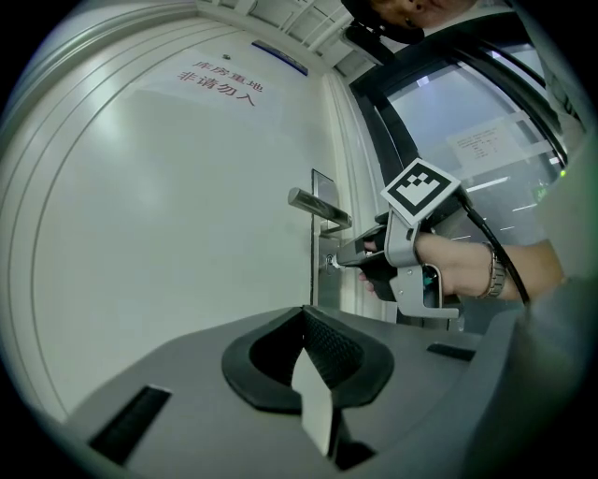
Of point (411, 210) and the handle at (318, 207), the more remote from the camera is the handle at (318, 207).
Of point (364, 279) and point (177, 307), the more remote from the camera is point (364, 279).
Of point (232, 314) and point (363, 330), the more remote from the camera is point (232, 314).
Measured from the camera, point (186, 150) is 0.145 metres away.
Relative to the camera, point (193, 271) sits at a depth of 0.138 metres.
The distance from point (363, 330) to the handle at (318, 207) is 0.152 metres.
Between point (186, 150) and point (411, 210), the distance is 0.283 metres.
